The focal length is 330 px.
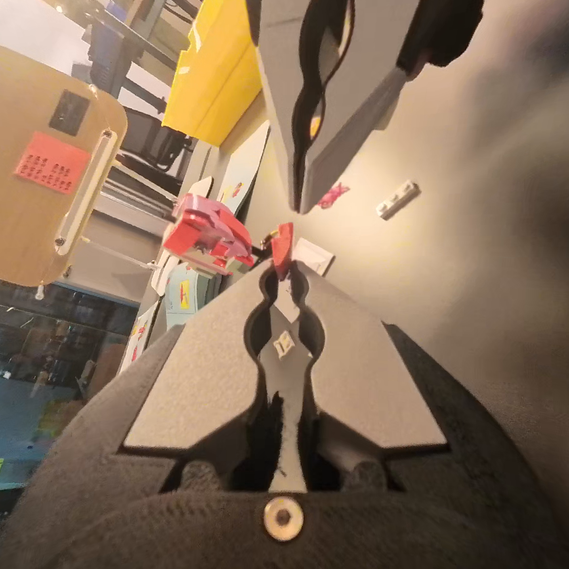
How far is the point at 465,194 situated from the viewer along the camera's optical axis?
0.15 meters

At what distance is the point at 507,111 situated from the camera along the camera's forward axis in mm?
153

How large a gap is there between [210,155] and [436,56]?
22.82 inches

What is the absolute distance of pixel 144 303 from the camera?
2.229 feet

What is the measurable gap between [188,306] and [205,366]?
11.71 inches

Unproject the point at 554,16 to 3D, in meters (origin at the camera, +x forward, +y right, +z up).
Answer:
(0.151, 0.122, 0.121)

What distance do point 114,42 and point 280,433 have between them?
2.56m

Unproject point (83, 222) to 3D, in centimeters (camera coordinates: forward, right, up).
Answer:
(51.8, -31.6, 9.6)

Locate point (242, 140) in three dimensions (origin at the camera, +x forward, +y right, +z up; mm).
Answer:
(506, -65, 218)

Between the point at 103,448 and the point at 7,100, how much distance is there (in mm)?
671

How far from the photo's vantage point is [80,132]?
538 mm

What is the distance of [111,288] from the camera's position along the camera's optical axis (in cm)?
390.9

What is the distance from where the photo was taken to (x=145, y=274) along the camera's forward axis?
4178mm

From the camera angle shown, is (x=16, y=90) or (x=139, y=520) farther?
(x=16, y=90)

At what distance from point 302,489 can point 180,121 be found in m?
0.58

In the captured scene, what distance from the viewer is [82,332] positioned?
13.838 feet

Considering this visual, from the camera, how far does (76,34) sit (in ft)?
15.59

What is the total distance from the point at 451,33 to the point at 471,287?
0.341 feet

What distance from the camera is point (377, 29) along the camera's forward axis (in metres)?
0.11
